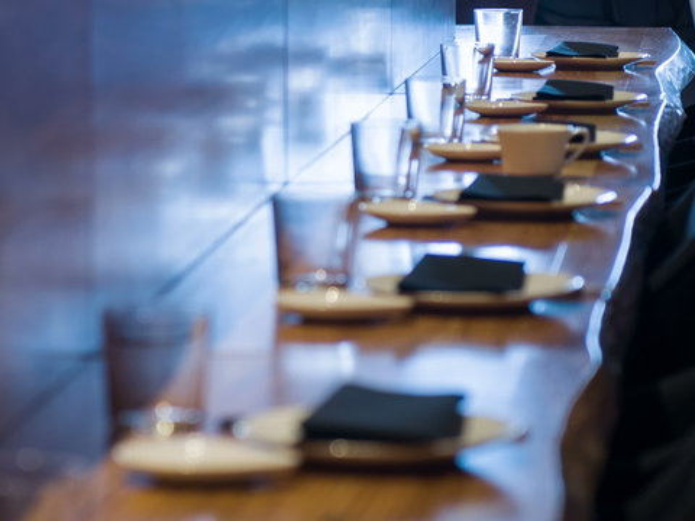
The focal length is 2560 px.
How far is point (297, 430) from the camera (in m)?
2.024
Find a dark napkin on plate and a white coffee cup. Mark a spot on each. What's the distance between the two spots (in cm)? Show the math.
Dark napkin on plate: at (384, 417), depth ≈ 200.8 cm
White coffee cup: at (539, 146), depth ≈ 343.6 cm
Difference across the image ≈ 40.3 cm
Depth difference = 343.6 - 200.8 = 142.8 cm
Distance = √(difference across the image² + depth difference²) = √(40.3² + 142.8²) = 148.4 cm
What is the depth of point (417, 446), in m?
1.970
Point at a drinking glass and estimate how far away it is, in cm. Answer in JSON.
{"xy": [155, 369], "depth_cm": 196.3}
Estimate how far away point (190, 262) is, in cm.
289.6
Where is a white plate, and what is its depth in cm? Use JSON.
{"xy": [368, 450], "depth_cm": 197.4}
